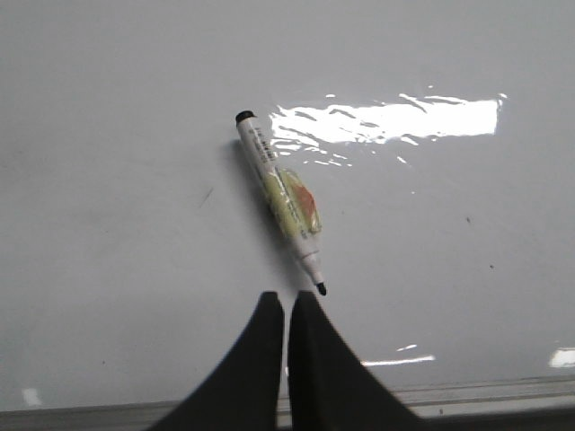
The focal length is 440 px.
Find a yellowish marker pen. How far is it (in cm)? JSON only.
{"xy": [292, 204], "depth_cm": 27.6}
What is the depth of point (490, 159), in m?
0.322
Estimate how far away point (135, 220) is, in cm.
29.1
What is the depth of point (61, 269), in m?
0.278
